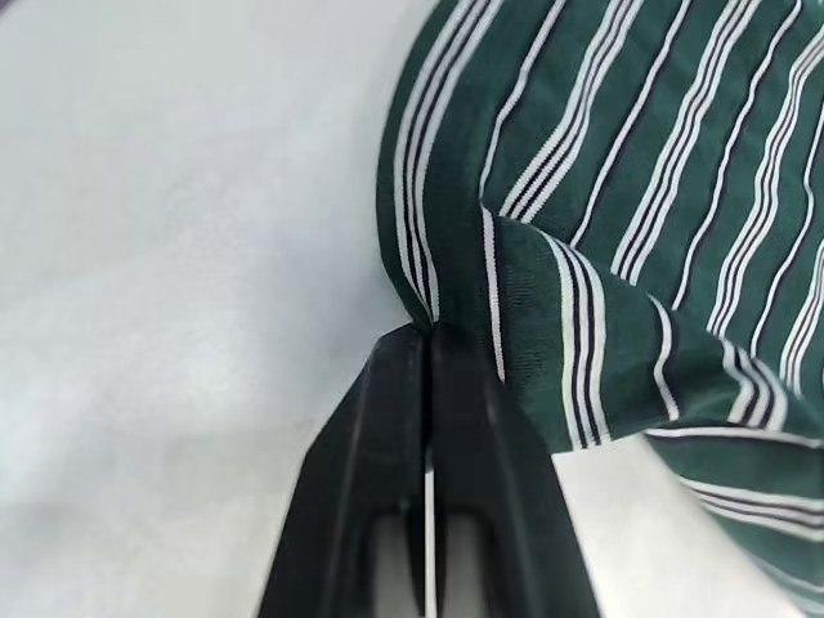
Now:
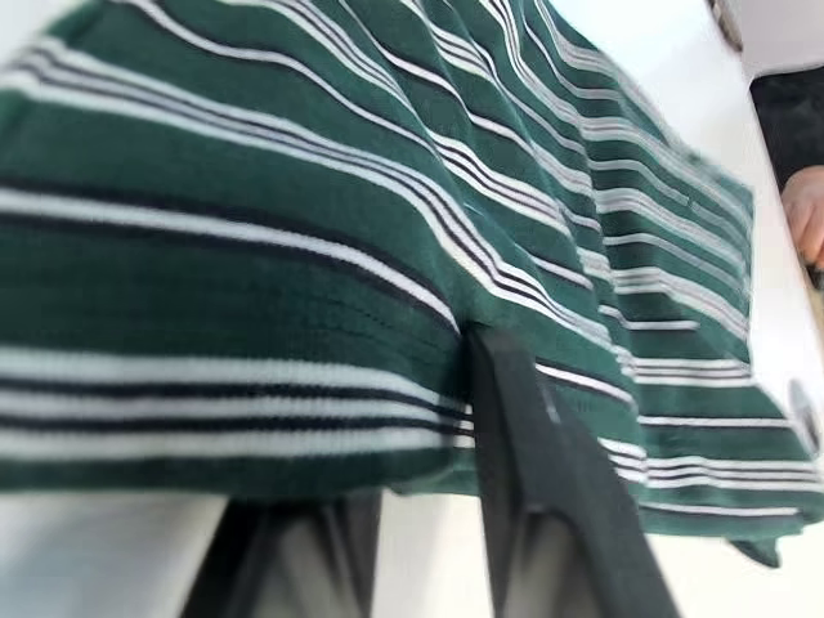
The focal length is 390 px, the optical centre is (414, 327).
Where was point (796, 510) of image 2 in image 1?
out of view
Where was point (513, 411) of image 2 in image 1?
moved
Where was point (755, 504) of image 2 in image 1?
out of view
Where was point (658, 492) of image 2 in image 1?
out of view
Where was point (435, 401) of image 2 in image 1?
moved
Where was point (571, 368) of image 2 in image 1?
out of view
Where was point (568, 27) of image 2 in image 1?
out of view
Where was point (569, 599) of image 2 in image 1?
on the gripper
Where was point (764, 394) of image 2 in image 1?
out of view
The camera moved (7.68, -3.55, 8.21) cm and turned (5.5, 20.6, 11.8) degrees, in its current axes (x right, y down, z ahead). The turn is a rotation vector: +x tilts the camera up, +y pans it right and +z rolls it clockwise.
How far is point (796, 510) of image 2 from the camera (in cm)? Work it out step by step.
Match in image 1: out of view, so can't triangulate
Estimated depth ≈ 15.3 cm
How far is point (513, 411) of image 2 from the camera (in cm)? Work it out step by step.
Match in image 1: it moved, so can't triangulate
Estimated depth ≈ 6.3 cm
